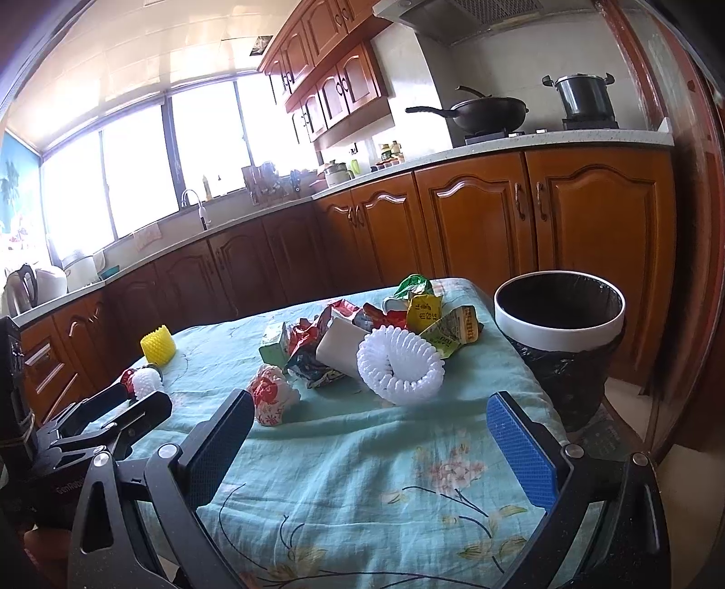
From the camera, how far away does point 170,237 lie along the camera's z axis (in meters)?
1.484

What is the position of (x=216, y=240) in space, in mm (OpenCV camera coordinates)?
(-816, -381, 1328)

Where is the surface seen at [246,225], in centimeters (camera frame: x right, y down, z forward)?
(-67.6, -47.4, 141.1)

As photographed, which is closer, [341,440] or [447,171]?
[341,440]

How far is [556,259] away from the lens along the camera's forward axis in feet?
2.126

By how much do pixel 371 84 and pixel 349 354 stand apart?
154.2cm

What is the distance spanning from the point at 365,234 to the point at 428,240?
0.396 m

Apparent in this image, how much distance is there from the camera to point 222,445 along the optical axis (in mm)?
77

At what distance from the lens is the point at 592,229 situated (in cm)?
52.1

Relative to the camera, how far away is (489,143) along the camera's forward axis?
64.7 cm

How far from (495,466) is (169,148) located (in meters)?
2.425

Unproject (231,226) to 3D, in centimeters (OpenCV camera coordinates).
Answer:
(-74.7, -46.5, 136.5)

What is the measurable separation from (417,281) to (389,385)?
9.52 inches

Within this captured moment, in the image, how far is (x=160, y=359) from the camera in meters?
0.501

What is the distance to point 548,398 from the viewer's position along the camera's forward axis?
0.206 metres

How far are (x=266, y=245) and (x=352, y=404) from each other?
141.6 centimetres

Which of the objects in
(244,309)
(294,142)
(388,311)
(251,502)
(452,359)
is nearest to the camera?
(251,502)

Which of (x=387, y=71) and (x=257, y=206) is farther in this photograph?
(x=257, y=206)

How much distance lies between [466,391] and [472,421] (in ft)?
0.120

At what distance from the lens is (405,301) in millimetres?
387

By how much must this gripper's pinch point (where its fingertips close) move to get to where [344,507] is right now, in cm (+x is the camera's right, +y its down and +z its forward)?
(-1.7, 10.0, 3.0)

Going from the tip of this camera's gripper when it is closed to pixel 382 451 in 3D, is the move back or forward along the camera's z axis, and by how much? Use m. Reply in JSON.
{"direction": "forward", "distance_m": 0.073}

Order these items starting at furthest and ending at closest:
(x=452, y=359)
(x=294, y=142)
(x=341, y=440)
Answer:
(x=294, y=142), (x=452, y=359), (x=341, y=440)

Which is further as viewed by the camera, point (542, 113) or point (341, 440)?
point (542, 113)

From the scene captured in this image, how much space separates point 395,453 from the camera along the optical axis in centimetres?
19.8

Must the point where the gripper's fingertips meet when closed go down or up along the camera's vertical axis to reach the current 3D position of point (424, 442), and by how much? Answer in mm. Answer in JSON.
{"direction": "down", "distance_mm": 68}

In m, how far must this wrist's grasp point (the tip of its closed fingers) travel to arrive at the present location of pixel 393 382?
0.100
